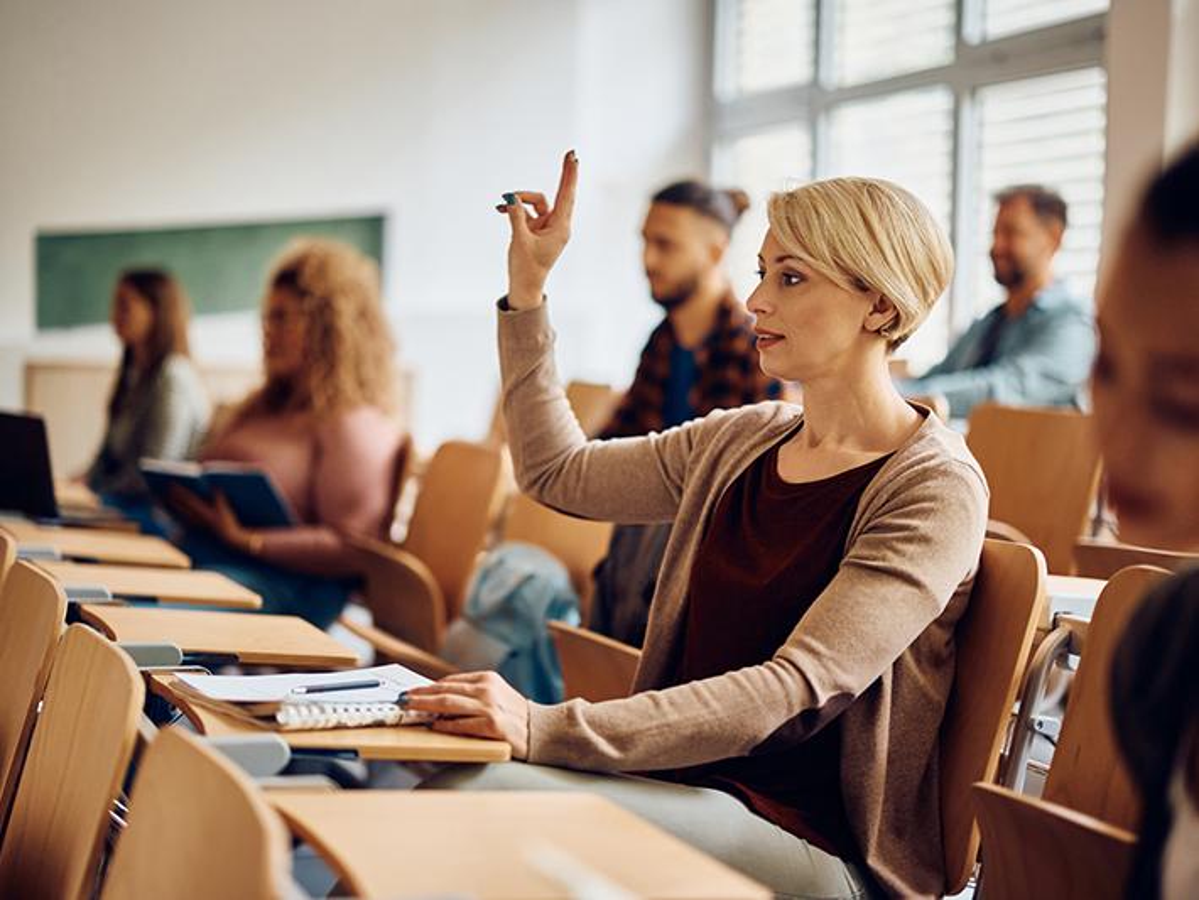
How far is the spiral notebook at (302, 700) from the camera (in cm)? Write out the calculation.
Edge pixels: (189, 694), (431, 681)
Actual size ≈ 28.0 cm
Apparent size = √((431 − 189)² + (694 − 681)²) = 242 px
Focal length ≈ 1550 px
Depth = focal length × actual size / apparent size = 1550 × 28.0 / 242 = 179.3 cm
